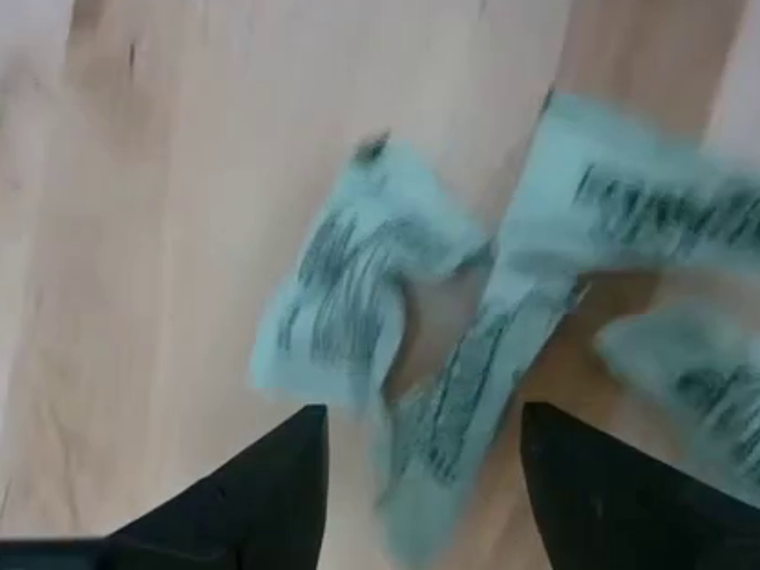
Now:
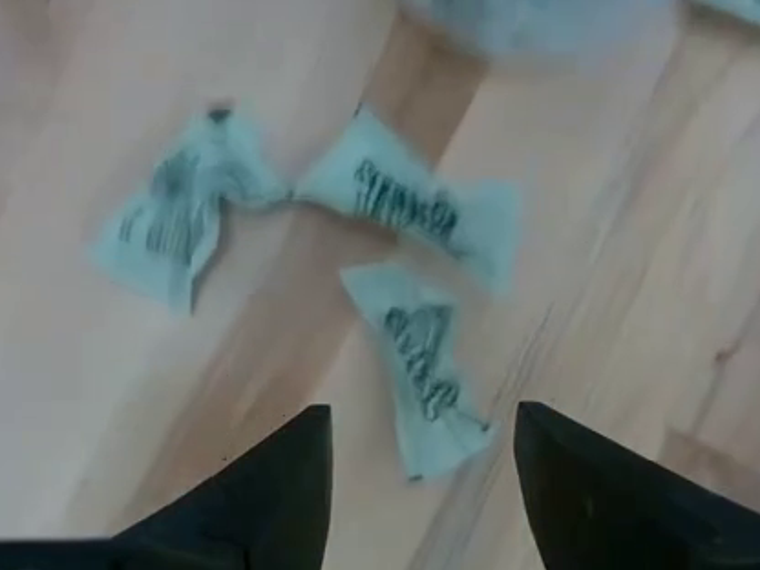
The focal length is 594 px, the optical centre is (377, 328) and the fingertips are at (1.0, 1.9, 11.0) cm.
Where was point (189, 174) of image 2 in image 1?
[346, 246]
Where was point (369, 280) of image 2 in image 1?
[639, 339]
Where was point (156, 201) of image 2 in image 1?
[313, 293]
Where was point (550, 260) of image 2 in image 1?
out of view
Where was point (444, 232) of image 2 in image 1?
[759, 239]
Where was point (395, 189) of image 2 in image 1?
[650, 197]
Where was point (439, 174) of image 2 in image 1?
[711, 155]
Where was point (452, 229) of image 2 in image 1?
out of view
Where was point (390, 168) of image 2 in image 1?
[634, 169]
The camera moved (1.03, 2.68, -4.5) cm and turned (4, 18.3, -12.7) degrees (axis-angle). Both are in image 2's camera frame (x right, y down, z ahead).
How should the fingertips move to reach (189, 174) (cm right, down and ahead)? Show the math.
Same point in image 1: (346, 246)
Lens distortion: small
Corrected for the turn = (346, 246) rotated by (-4, -18.3, 12.7) degrees = (164, 257)
Parallax in y = 257 - 174 = 83 px
Pixels from centre = 257 - 328 = -71 px
Depth = (focal length * move down - pixels from centre * move ahead) / parallax = (594 * 2.68 - (-71) * (-4.5)) / 83 = (1591.92 - 319.5) / 83 = 1272.42 / 83 = 15.3 cm
Right of the camera = (x - centre x) * depth / focal length = (189 - 377) * 15.3 / 594 = -4.8 cm
Down from the camera = (y - centre y) * depth / focal length = (174 - 328) * 15.3 / 594 = -4.0 cm
Offset = (right, down, depth) - fingertips = (-4.8, -4.0, 15.3) - (1.0, 1.9, 11.0) = (-5.8, -5.9, 4.3) cm
Would the fingertips close on that exact spot? no
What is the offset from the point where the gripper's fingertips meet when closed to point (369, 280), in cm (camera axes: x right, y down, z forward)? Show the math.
Same point in image 1: (639, 339)
Lens distortion: small
Corrected for the turn = (639, 339) rotated by (-4, -18.3, 12.7) degrees = (424, 411)
Parallax in y = 411 - 280 = 131 px
Pixels from centre = 411 - 328 = 83 px
Depth = (focal length * move down - pixels from centre * move ahead) / parallax = (594 * 2.68 - 83 * (-4.5)) / 131 = (1591.92 - (-373.5)) / 131 = 1965.42 / 131 = 15.0 cm
Right of the camera = (x - centre x) * depth / focal length = (369 - 377) * 15.0 / 594 = -0.2 cm
Down from the camera = (y - centre y) * depth / focal length = (280 - 328) * 15.0 / 594 = -1.2 cm
Offset = (right, down, depth) - fingertips = (-0.2, -1.2, 15.0) - (1.0, 1.9, 11.0) = (-1.2, -3.1, 4.0) cm
Would the fingertips close on that exact spot? no
